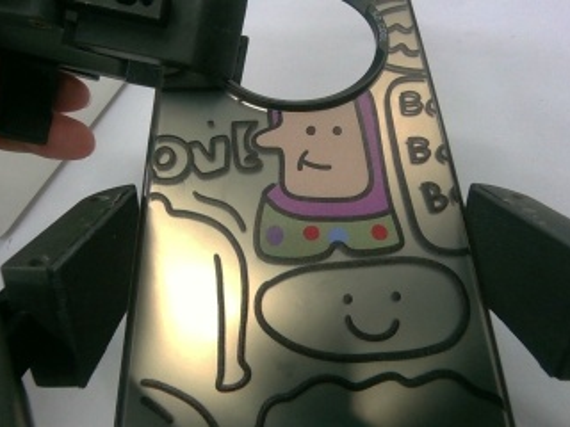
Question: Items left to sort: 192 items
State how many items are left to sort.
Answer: There are 192 items left to sort.

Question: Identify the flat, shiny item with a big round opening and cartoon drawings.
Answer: It looks like a phone case with a large round cutout.

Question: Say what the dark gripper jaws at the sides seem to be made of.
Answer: Black plastic, it seems.

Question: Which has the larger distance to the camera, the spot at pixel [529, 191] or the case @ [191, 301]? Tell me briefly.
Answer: The spot at pixel [529, 191], it's more distant.

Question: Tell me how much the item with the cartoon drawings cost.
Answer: Can't tell from the photo.

